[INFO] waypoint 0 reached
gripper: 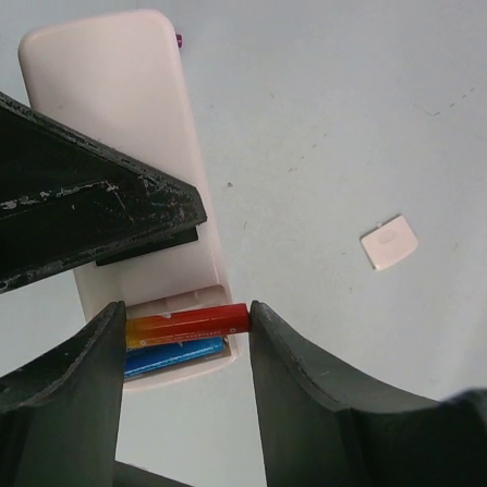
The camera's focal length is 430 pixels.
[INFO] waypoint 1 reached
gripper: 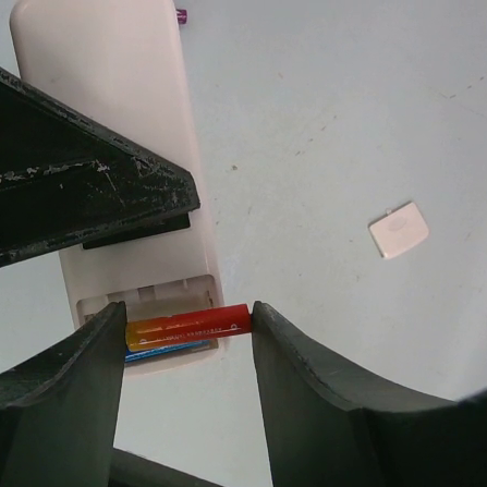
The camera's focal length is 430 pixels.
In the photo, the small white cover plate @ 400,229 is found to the right of the gripper.
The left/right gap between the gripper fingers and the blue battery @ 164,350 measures 0.9 centimetres left.
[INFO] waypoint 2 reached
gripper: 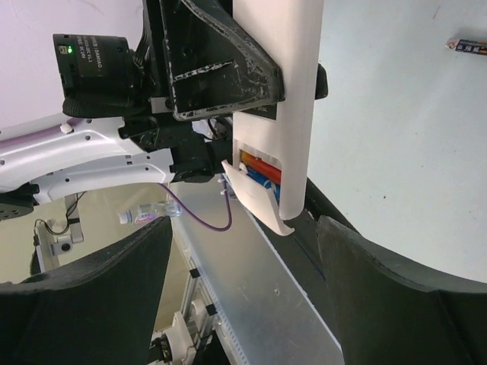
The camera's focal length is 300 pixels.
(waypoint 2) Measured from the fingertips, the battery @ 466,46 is 24.4 centimetres away.
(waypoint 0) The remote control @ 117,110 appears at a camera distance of 14.5 centimetres.
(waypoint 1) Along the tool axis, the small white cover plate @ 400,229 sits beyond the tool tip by 17.8 centimetres.
